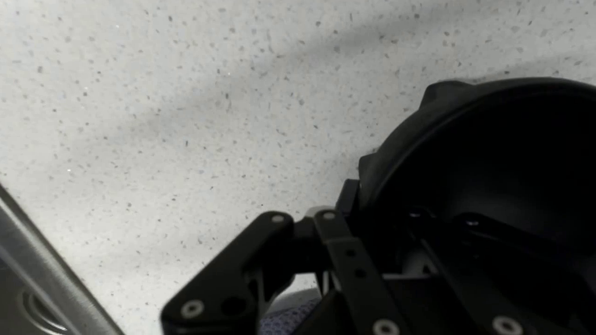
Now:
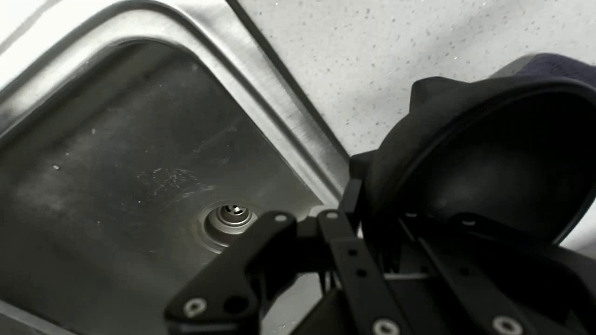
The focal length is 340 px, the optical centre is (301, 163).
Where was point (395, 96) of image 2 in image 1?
[165, 285]
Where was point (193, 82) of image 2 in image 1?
hidden
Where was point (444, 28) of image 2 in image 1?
[217, 242]
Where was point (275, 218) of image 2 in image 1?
on the gripper
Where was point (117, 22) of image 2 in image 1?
out of view
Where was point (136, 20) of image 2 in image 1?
out of view
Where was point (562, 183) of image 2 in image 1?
moved
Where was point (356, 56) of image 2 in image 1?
[118, 240]
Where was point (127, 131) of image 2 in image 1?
out of view
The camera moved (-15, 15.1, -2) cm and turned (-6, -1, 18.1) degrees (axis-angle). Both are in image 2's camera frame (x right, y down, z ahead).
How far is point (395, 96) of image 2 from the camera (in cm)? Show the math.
Same point in image 1: (165, 285)
Lens distortion: small
Corrected for the turn = (165, 285) rotated by (6, 1, -18.1) degrees = (214, 279)
Disparity in y = 279 - 96 = 183 px
Pixels from centre = 279 - 163 = 116 px
Depth = (focal length × move down - pixels from centre × move ahead) / disparity = (340 × 15.1 - 116 × (-2)) / 183 = (5134 - (-232)) / 183 = 5366 / 183 = 29.3 cm
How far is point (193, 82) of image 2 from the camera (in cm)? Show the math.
Same point in image 1: hidden, so can't triangulate
Depth by eye ≈ 39.4 cm
